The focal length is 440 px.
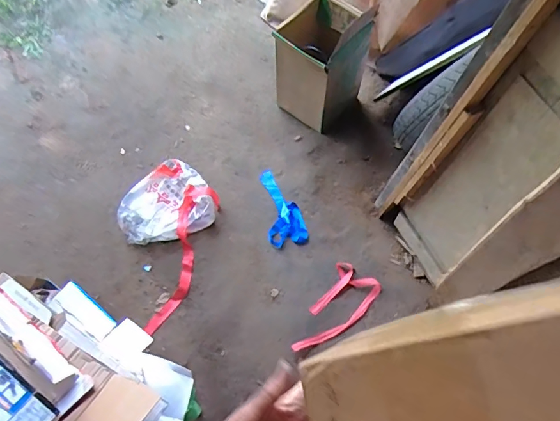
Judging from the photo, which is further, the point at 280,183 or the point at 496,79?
the point at 280,183

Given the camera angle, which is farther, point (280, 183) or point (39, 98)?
point (39, 98)

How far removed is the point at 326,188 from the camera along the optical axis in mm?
1474

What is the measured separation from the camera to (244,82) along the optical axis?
170.2 cm

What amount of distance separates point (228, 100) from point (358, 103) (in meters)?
0.492

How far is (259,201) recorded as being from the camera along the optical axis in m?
1.426

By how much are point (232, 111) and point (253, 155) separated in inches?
8.00

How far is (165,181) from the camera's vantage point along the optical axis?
4.481 feet

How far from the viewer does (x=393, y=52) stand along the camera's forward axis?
1.649m

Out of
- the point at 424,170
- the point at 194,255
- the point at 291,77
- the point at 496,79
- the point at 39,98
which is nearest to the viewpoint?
the point at 496,79

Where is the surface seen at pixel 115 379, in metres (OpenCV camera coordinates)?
(-0.383, 0.393, 1.013)

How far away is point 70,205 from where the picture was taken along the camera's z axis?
1.512 m

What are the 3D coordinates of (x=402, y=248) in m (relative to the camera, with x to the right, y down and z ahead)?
(0.386, 0.120, 1.371)

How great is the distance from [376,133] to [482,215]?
69.7cm

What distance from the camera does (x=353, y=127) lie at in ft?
5.286

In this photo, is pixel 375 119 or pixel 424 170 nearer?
pixel 424 170

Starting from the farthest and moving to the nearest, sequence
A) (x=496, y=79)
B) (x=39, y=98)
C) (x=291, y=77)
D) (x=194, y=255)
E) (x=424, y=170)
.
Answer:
1. (x=39, y=98)
2. (x=291, y=77)
3. (x=194, y=255)
4. (x=424, y=170)
5. (x=496, y=79)

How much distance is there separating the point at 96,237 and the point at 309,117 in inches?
32.49

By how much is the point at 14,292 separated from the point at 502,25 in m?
1.278

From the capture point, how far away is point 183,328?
1266mm

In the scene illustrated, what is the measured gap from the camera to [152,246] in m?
1.387

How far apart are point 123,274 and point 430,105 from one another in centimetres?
104.3

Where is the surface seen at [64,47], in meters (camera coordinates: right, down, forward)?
(-1.022, -0.771, 2.071)
